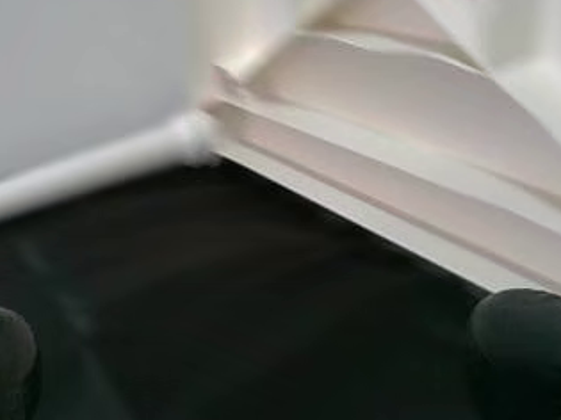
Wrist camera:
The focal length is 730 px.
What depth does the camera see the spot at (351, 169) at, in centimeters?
The camera is 51.8 cm from the spot at (351, 169).
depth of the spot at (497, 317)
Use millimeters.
I'd say 95 mm.
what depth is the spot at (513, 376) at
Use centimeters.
Its depth is about 8.8 cm.
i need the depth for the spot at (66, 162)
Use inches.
I'd estimate 24.3 in.
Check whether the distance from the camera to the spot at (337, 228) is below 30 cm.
Nope.
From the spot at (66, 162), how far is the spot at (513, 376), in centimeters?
Estimated: 57.3 cm.
